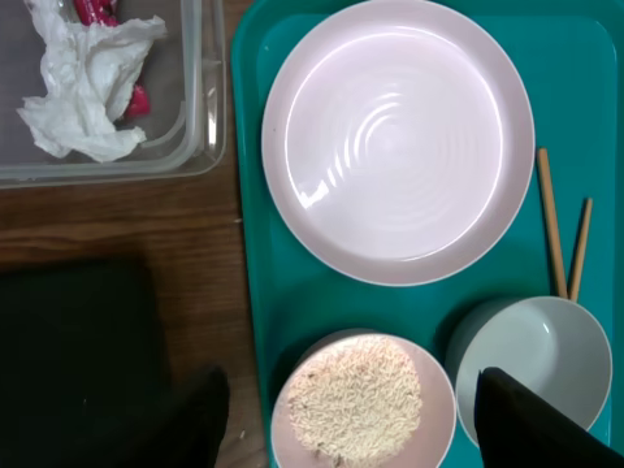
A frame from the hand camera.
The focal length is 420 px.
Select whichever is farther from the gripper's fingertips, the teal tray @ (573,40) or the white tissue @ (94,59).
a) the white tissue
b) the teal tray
b
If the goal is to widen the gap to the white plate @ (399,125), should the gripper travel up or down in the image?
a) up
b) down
b
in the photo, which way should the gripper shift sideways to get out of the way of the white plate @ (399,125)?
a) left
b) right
a
